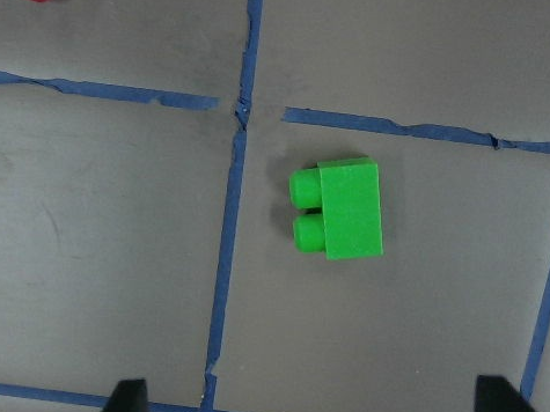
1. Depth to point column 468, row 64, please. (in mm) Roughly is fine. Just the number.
363
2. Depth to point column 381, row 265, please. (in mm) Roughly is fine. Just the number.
395
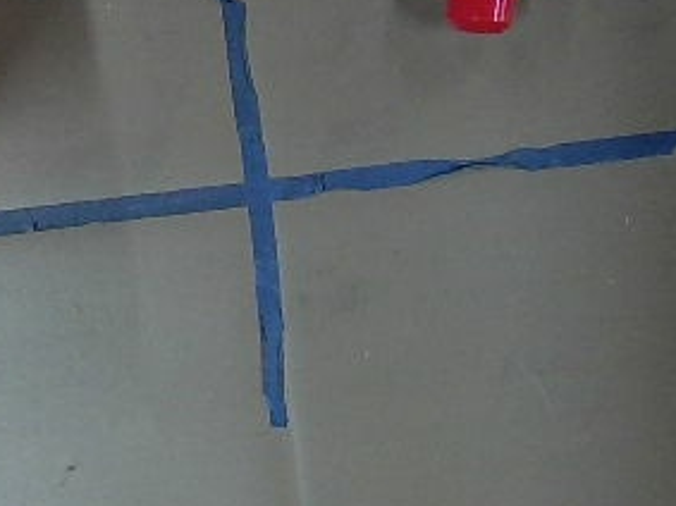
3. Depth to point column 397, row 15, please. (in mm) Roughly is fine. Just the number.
457
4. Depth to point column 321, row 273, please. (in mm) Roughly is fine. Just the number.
470
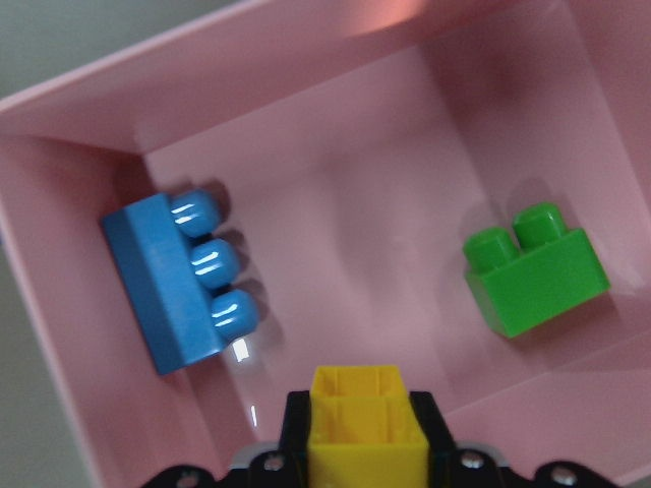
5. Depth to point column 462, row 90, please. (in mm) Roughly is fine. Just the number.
289
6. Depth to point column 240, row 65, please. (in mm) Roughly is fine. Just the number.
233
